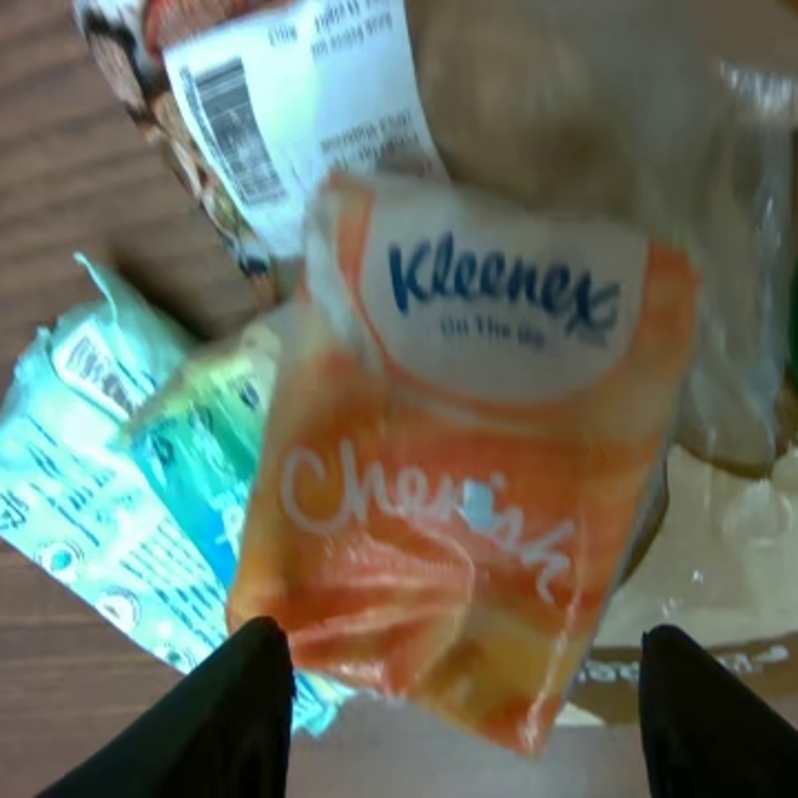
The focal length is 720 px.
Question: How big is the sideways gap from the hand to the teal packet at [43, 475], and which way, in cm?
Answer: Close to 10.7 centimeters to the left.

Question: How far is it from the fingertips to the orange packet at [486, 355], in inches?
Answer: approx 1.6 inches

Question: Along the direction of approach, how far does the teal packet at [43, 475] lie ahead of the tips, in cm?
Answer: 7.7 centimeters or so.

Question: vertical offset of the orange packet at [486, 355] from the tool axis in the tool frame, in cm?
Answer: Move 3.9 centimeters up.

